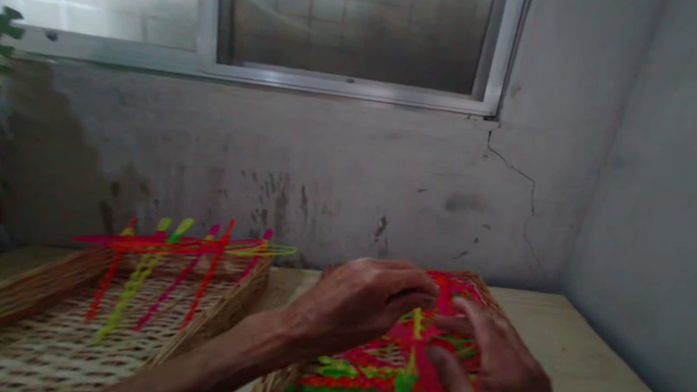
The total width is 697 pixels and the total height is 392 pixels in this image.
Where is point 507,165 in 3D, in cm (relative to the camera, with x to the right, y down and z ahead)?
(37.1, -9.4, 61.1)

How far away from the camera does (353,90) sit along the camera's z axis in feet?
2.157

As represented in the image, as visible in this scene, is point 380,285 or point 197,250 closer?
point 380,285

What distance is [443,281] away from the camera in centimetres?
54.6

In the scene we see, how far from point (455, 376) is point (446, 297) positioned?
1.071 feet

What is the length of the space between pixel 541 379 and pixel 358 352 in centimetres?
34.5

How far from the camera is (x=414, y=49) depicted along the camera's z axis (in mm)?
665

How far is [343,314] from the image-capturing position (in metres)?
0.198

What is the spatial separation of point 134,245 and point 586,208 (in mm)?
970

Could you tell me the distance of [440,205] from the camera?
676mm

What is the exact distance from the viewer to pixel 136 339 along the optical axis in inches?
21.31

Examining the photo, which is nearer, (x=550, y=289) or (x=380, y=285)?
(x=380, y=285)

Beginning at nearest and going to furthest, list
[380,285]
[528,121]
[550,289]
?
[380,285] → [528,121] → [550,289]

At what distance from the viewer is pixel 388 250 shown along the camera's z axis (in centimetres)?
74.3

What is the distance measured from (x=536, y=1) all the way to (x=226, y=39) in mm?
696

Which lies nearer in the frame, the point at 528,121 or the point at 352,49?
the point at 528,121

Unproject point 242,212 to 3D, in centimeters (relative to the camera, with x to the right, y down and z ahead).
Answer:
(-22.9, 4.8, 76.9)

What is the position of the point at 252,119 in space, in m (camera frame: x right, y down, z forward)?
(-0.192, -0.218, 0.681)

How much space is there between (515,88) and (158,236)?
823mm

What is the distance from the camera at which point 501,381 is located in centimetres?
16.6

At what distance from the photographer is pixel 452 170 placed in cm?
63.8

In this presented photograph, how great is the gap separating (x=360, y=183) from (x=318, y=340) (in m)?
0.524

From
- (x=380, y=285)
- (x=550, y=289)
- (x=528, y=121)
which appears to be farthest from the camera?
(x=550, y=289)
